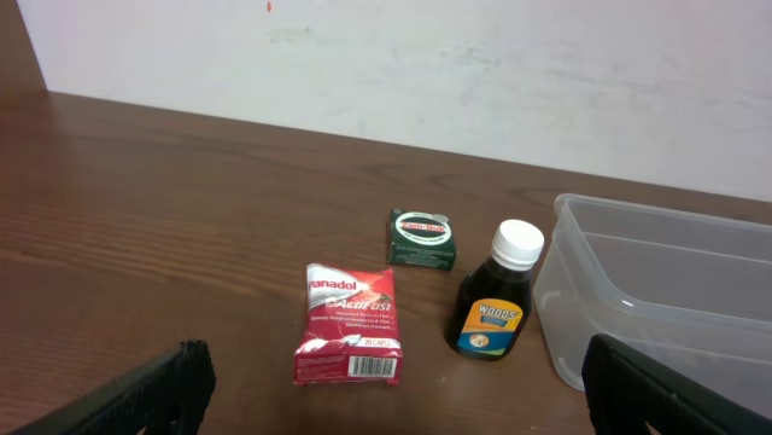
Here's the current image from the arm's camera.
the bottle left/right from fingers: right 3 inches
side shift to align with the white cap: right 3 inches
the bottle offset from the gripper tips along pointing direction: 6 inches
sideways alignment to the container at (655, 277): right 10 inches
lateral correction for the small green box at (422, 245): right
